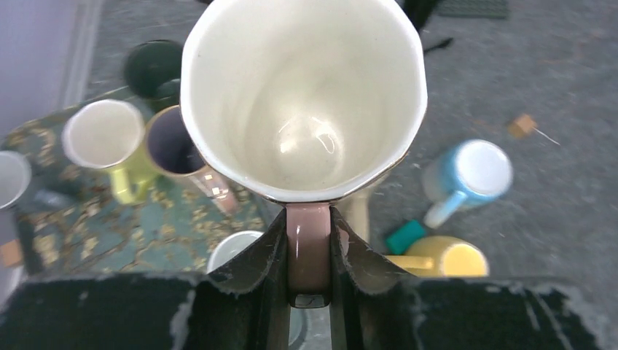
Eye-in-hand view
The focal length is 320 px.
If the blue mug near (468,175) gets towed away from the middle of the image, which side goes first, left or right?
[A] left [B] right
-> B
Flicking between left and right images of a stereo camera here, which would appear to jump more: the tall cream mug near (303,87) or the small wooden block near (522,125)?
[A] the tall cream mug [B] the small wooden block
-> A
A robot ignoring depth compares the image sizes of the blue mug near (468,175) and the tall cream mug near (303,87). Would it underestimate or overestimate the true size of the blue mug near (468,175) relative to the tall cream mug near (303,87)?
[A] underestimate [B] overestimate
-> A
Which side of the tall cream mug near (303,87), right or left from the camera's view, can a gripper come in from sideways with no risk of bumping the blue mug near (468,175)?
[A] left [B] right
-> A
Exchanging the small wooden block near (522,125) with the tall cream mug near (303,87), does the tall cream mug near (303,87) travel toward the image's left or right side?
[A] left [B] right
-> B
